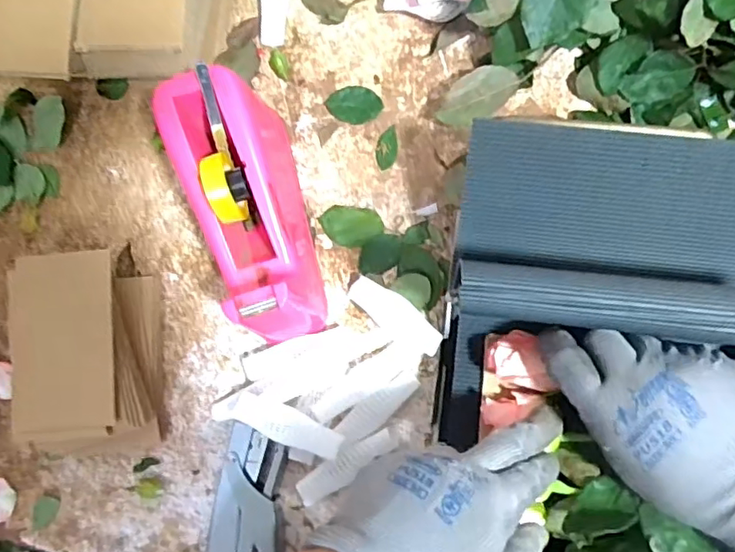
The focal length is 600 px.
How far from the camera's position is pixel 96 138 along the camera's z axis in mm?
540

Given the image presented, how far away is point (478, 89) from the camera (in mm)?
479

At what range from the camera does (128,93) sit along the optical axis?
1.782 feet

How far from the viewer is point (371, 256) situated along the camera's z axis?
0.503 metres

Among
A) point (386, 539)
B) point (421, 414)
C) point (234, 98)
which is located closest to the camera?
point (386, 539)

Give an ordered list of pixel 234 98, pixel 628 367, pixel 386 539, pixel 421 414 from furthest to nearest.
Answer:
pixel 421 414 → pixel 234 98 → pixel 628 367 → pixel 386 539

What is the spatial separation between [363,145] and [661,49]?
0.240 m

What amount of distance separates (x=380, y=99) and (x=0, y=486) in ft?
1.535

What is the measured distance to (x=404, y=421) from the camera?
0.486 m

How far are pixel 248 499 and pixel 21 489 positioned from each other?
0.678 feet

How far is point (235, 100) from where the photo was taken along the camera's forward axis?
429 millimetres

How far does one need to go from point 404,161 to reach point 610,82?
0.568ft

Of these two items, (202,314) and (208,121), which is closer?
(208,121)

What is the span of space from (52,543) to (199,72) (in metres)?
0.400

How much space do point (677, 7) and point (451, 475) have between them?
1.170ft

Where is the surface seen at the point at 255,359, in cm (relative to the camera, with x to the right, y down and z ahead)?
(-9.3, 6.9, 49.2)

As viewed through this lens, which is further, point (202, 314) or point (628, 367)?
point (202, 314)

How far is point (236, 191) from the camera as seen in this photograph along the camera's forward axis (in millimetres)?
447

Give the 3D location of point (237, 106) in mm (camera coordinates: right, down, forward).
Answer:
(-94, -122, 429)

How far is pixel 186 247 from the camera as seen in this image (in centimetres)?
52.3

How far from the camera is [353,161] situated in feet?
1.686

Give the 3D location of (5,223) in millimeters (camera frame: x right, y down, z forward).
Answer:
(-328, -48, 539)
